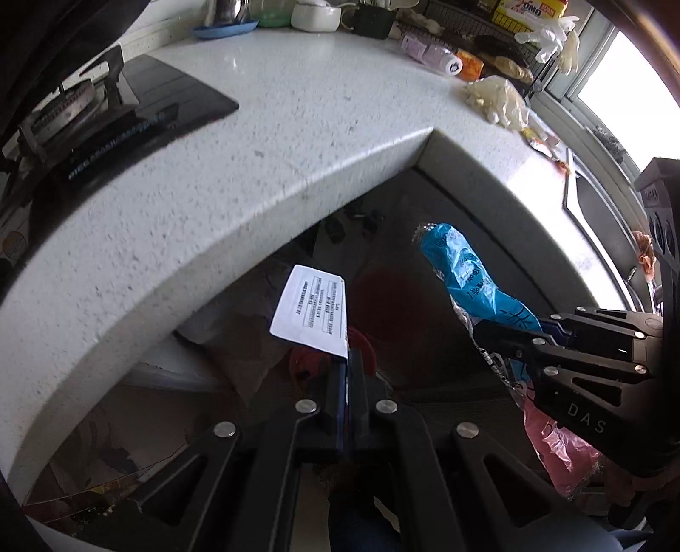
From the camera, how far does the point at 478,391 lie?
0.448 meters

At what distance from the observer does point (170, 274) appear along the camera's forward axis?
0.099m

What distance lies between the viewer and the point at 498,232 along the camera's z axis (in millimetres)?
215

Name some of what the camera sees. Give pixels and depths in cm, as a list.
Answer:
- white printed paper leaflet [313, 311]: 11.7 cm

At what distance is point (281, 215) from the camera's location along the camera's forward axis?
13.7 cm

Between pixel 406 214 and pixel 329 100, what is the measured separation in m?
0.162

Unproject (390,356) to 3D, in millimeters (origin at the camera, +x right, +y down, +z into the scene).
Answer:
(119, 180, 642)

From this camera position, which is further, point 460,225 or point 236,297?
point 236,297

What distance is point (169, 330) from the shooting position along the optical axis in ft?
0.411

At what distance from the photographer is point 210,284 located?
13.0cm

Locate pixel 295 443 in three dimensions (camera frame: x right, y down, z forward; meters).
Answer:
(-0.013, 0.043, 0.062)

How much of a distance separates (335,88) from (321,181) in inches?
5.29

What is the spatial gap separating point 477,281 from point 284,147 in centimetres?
14.1

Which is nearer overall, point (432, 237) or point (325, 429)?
point (325, 429)

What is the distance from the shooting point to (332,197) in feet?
0.546

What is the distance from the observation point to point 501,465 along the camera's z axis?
0.156ft

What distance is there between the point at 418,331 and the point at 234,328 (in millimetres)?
364

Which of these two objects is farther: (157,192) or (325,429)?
(157,192)
